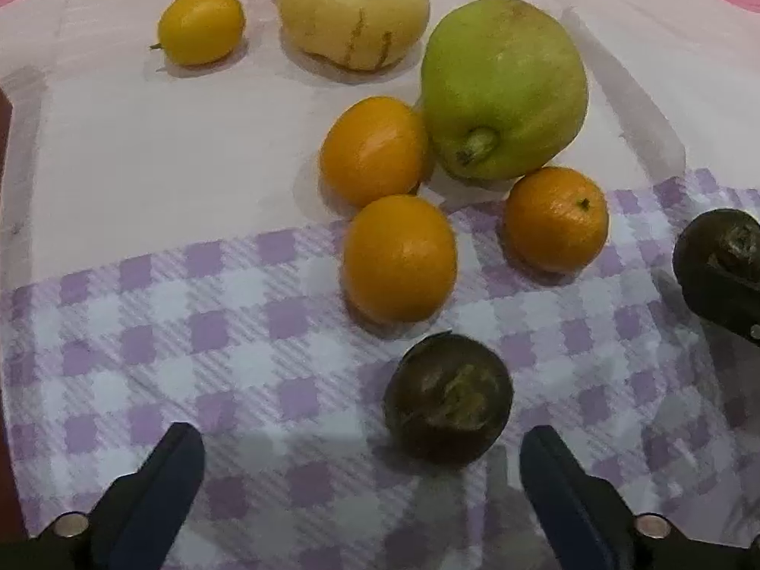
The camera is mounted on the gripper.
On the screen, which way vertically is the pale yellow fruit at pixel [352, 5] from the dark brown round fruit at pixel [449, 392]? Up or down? up
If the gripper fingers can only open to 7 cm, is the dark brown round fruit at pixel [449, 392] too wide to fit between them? nope
